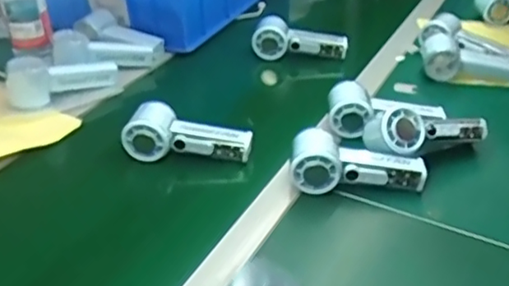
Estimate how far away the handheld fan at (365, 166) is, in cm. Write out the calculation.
Edges: (291, 160), (423, 161)
Physical size ≈ 15.2 cm
Apparent size = √((423 - 291)² + (161 - 160)²) = 132 px
Focal length ≈ 600 px
Depth = focal length × physical size / apparent size = 600 × 15.2 / 132 = 69.1 cm
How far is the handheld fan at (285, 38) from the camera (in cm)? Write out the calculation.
Edges: (251, 38), (347, 38)
Physical size ≈ 16.1 cm
Apparent size = 347 - 251 = 96 px
Depth = focal length × physical size / apparent size = 600 × 16.1 / 96 = 100.6 cm
